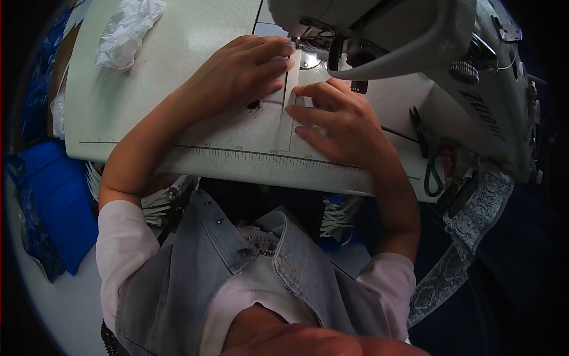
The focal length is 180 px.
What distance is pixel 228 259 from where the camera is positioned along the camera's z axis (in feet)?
0.722

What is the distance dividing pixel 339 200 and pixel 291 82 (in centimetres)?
65.2

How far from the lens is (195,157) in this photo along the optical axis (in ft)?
0.824

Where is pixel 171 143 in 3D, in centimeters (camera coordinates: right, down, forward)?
(-16.5, -5.1, 22.6)

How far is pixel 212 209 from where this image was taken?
1.130ft

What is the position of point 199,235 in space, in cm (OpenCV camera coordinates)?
(-14.2, 9.6, 27.0)

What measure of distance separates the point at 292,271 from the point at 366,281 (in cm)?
14.4

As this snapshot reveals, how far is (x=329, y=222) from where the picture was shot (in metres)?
0.866

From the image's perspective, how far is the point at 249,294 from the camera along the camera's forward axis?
208mm

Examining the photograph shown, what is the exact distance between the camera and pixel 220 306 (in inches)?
6.57

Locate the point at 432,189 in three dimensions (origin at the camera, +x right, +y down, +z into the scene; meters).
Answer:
(0.331, 0.023, 0.303)

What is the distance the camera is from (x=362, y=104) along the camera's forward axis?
0.189 meters

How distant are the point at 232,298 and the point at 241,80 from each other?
0.827ft

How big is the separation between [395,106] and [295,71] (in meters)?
0.169

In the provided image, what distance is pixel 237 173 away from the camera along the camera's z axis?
10.54 inches

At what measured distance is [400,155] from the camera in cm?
27.4
